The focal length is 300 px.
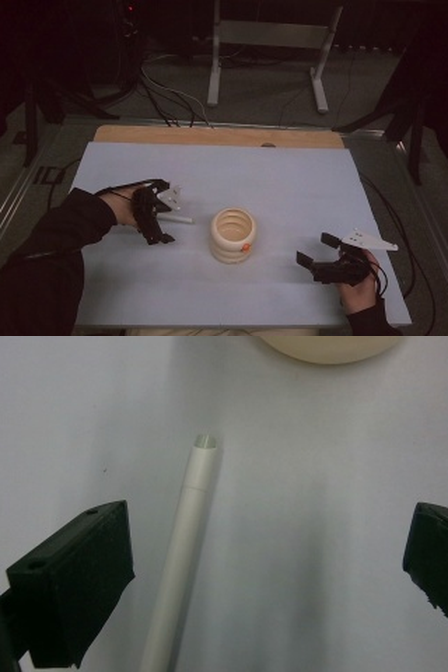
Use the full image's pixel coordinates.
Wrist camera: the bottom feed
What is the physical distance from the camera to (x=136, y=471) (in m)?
0.17

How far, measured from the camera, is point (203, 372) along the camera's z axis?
17.0 cm

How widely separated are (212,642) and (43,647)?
3.95 inches

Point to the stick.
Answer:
(184, 546)

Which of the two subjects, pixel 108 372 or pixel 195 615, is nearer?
pixel 195 615

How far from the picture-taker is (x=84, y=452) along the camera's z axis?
0.576ft

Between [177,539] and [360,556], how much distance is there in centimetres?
9.1

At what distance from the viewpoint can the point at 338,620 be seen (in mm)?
145

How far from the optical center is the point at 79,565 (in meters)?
0.07

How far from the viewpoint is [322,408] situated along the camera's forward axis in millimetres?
157

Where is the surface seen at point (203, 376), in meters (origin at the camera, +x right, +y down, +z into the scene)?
(-0.011, -0.071, 0.169)

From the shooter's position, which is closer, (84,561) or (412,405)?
(84,561)

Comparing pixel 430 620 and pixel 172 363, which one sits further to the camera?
pixel 172 363

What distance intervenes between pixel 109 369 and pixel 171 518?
95 mm

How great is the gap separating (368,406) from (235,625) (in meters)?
0.13

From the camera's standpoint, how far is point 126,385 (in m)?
0.18

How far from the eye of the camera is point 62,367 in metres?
0.18

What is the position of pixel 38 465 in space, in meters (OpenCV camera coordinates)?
(-0.106, -0.022, 0.179)
